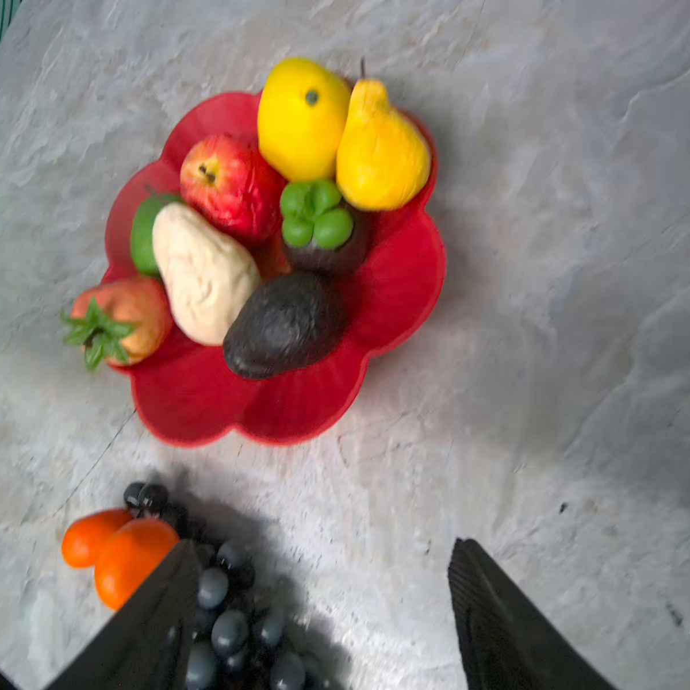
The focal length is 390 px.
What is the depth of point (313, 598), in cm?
23.5
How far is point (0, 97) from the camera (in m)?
0.499
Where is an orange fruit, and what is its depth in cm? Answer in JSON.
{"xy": [89, 533], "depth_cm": 24.5}
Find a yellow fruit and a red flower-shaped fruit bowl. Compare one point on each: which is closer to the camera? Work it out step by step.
Yellow fruit: at (304, 99), depth ≈ 21.4 cm
Red flower-shaped fruit bowl: at (193, 401), depth ≈ 25.8 cm
Compare the depths: 21.4 < 25.8
Closer: yellow fruit
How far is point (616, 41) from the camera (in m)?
0.266
